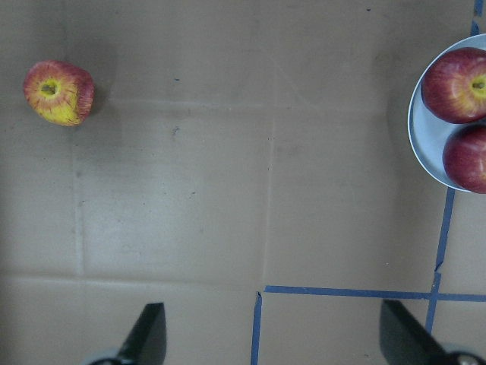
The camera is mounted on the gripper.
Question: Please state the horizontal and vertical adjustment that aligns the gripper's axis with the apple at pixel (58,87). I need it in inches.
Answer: 8 in to the left, 5 in up

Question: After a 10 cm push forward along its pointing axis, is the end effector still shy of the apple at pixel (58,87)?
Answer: Yes

